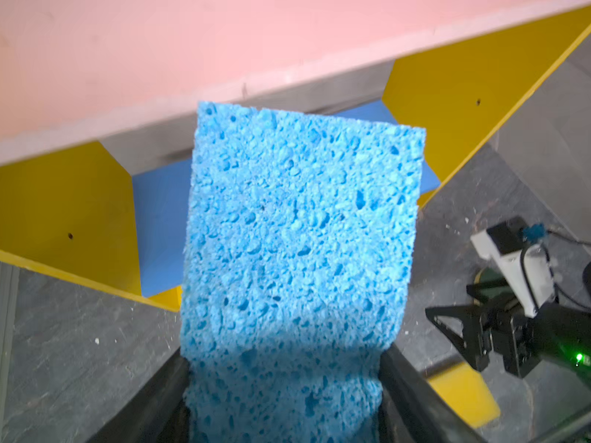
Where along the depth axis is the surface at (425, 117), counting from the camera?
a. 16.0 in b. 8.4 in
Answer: a. 16.0 in
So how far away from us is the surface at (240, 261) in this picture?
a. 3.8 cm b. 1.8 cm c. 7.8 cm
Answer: c. 7.8 cm
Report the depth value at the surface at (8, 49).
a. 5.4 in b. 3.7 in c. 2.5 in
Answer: a. 5.4 in
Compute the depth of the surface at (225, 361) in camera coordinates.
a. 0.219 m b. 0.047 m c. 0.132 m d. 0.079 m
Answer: d. 0.079 m
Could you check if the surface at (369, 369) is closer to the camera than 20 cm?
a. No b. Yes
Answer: b. Yes
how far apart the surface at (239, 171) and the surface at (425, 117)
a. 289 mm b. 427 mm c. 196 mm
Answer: b. 427 mm
